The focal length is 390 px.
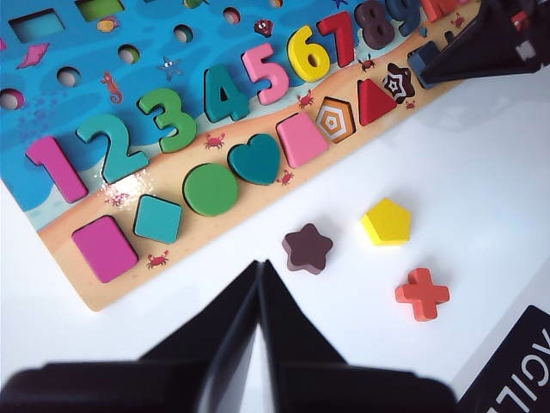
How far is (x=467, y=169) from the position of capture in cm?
33.7

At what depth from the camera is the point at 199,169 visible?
24.3 cm

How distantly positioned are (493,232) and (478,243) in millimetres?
20

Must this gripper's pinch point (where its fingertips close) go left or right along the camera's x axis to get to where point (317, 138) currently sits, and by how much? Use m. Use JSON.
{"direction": "right", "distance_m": 0.032}

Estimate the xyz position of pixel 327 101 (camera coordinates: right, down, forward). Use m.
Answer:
(0.036, -0.081, 0.298)

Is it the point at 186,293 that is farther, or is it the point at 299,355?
the point at 186,293

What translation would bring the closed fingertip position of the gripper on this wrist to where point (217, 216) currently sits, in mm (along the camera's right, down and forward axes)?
(-35, -15, 114)

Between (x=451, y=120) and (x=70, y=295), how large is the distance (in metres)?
0.322

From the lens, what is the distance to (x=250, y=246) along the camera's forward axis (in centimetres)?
25.9

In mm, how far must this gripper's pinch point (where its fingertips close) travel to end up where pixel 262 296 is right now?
27

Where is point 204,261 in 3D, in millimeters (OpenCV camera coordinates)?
(-49, 34, 247)

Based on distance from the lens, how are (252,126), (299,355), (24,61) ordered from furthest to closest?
(252,126)
(24,61)
(299,355)

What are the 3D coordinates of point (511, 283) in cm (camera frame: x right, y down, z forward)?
(19.4, 6.3, 32.9)

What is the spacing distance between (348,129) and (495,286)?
178 mm

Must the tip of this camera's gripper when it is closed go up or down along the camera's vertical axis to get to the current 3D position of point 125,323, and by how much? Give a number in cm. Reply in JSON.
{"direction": "down", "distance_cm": 4.6}

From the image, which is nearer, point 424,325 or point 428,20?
point 424,325

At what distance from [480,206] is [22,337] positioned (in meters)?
0.341

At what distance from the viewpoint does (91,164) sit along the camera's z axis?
224 millimetres

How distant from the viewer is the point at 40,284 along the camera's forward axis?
213 millimetres

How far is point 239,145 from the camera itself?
257mm

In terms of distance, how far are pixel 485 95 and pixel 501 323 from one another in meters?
0.204

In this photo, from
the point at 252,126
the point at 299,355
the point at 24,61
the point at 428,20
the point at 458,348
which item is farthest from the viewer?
the point at 428,20

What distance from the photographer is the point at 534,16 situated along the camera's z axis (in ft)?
0.758

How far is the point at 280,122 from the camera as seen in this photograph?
275 mm

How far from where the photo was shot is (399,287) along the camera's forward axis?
28.6cm

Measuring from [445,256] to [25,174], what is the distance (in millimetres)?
294

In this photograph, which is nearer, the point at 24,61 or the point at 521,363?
the point at 24,61
